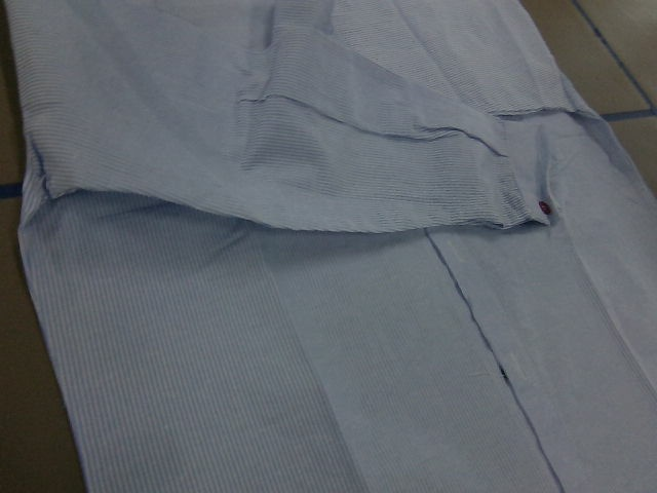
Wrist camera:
**For the surface at (566,441) and the surface at (71,204), whose distance to the camera is larger?**
the surface at (566,441)

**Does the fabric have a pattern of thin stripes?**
Yes, thin stripes.

**How far apart are the surface at (516,30) and the shirt at (307,258) in real space, point to point?**
40.4 centimetres

**Estimate the camera's range to the shirt at (307,258).**
32.1 centimetres

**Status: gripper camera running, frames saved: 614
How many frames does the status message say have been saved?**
614 frames

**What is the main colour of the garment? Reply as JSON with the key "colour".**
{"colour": "light blue"}

**For this image, is the surface at (264,319) less than 60 centimetres away from the camera?**
yes

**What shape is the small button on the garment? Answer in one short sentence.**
The button is round.

